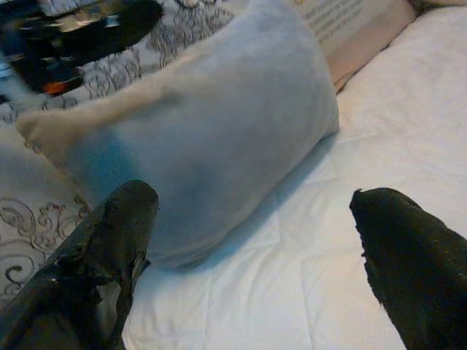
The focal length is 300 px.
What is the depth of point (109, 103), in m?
0.316
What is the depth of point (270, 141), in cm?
37.3
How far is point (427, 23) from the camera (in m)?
0.784
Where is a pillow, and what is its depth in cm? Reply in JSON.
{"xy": [219, 124], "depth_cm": 33.6}
